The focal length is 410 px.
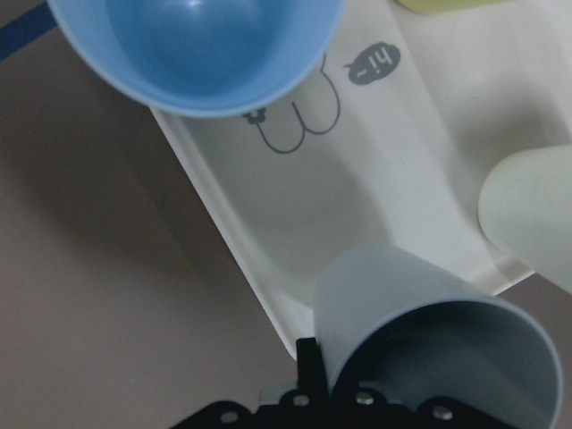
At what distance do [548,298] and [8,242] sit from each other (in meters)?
0.294

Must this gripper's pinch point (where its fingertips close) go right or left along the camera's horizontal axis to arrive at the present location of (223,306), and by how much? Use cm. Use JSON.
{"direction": "left", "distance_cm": 4.5}

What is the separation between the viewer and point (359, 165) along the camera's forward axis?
0.210 meters

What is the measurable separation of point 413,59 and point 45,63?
0.548 feet

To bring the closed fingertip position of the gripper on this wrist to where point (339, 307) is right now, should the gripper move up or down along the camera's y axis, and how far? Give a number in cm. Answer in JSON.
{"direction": "up", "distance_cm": 2.4}

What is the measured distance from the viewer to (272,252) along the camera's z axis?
0.210 metres

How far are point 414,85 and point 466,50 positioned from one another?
0.107ft

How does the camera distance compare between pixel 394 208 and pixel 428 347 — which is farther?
pixel 394 208

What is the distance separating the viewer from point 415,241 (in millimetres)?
224

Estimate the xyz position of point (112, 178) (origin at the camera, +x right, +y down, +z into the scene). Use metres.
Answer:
(-0.080, -0.017, 0.189)

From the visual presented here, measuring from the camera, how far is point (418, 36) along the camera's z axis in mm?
202

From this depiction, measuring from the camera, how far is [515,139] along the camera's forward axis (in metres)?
0.224

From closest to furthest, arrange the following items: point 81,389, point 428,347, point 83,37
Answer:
1. point 83,37
2. point 428,347
3. point 81,389

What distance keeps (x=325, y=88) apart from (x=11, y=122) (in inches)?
5.49

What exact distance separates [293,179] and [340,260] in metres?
0.046

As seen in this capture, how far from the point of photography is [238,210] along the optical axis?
0.666 ft

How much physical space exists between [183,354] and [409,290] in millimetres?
128

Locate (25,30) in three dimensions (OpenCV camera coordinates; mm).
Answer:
(-108, -76, 169)

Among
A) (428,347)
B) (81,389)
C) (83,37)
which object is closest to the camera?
(83,37)

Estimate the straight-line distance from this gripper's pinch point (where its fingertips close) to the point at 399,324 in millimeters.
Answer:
60

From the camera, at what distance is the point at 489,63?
0.212m

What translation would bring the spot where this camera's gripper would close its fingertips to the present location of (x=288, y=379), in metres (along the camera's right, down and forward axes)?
(-0.013, 0.032, 0.068)

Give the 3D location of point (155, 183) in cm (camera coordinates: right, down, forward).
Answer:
(-6.2, -1.5, 19.3)

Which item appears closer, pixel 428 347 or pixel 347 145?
pixel 428 347

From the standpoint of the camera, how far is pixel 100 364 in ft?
0.674

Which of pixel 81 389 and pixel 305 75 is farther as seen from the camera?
pixel 81 389

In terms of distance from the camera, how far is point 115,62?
0.387 ft
